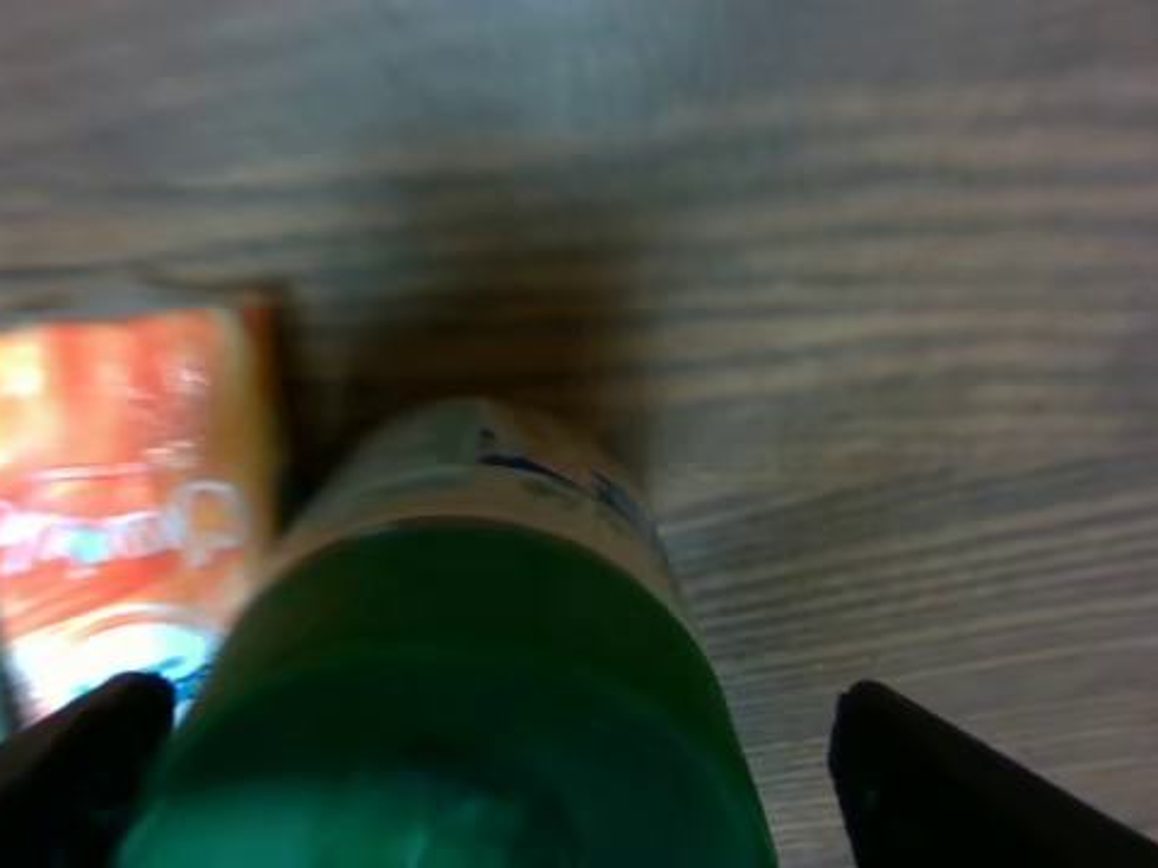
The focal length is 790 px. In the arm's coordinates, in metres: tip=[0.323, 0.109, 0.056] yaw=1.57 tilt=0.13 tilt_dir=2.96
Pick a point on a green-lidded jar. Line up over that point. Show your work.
Green-lidded jar: pixel (457, 714)
Going straight down, the gripper lands at: (501, 516)
Offset right in the image ~ -0.004 m
Offset up in the image ~ 0.020 m (measured parallel to the ground, though from here the point appears below the landing spot)
Image right, in the arm's axes = (cos(yaw), sin(yaw)) = (cos(1.57), sin(1.57)) = (0.001, 1.000)
Image up, in the arm's axes = (-sin(yaw), cos(yaw)) = (-1.000, 0.001)
Move = offset right * image right + offset up * image up = -0.004 * (0.001, 1.000) + 0.020 * (-1.000, 0.001) = (-0.020, -0.004) m
New position = tip + move = (0.323, 0.109) + (-0.020, -0.004) = (0.303, 0.105) m
Distance to move = sqrt((-0.020)**2 + (-0.004)**2) = 0.02040 m
Lined up to begin with (within 0.02 m)? 0.02040 >= 0.02, so no
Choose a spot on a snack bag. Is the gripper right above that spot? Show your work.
Snack bag: pixel (104, 425)
Going straight down, the gripper lands at: (501, 516)
Offset right in the image ~ -0.062 m
Offset up in the image ~ 0.026 m
Image right, in the arm's axes = (cos(yaw), sin(yaw)) = (cos(1.57), sin(1.57)) = (0.001, 1.000)
Image up, in the arm's axes = (-sin(yaw), cos(yaw)) = (-1.000, 0.001)
Move = offset right * image right + offset up * image up = -0.062 * (0.001, 1.000) + 0.026 * (-1.000, 0.001) = (-0.026, -0.062) m
New position = tip + move = (0.323, 0.109) + (-0.026, -0.062) = (0.297, 0.047) m
Distance to move = sqrt((-0.026)**2 + (-0.062)**2) = 0.067 m
Lined up (within 0.02 m)? 0.067 >= 0.02, so no
